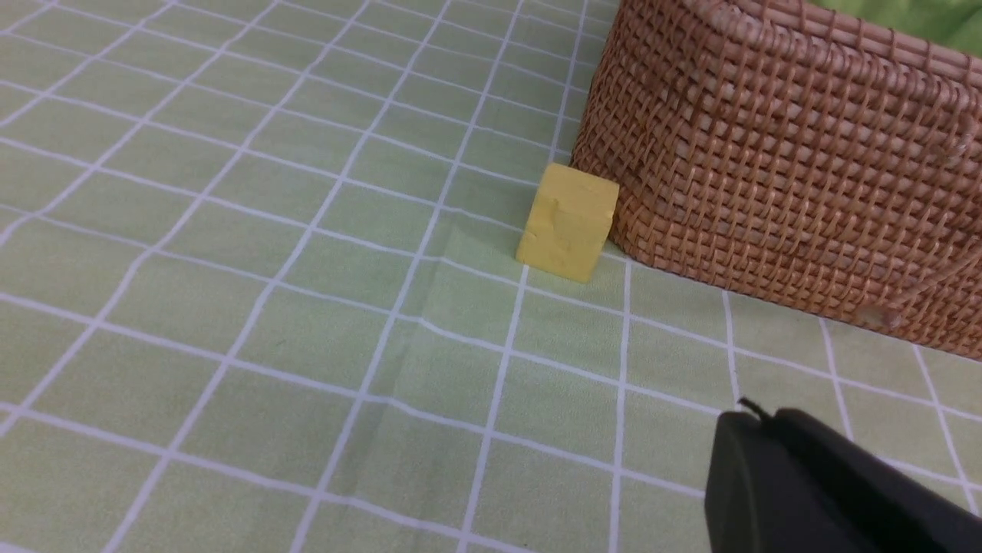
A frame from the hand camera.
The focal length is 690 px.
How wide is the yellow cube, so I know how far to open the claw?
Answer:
~3.4 cm
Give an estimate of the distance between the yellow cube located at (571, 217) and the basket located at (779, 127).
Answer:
~8.8 cm
